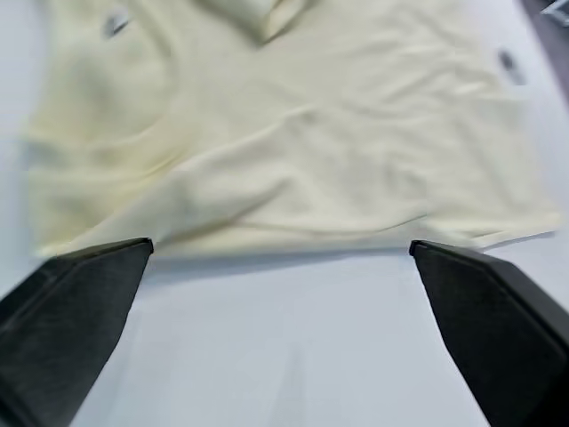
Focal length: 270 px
### What's the range from the camera to the surface at (290, 13)? Tell me briefly.
Around 19.6 cm.

### how far away is the surface at (469, 158) from the camera in this shot
Answer in a sentence.
The camera is 26.4 cm from the surface at (469, 158).

### In this image, which is closer: the surface at (411, 36) or the surface at (458, 273)? Tell me briefly.
The surface at (458, 273).

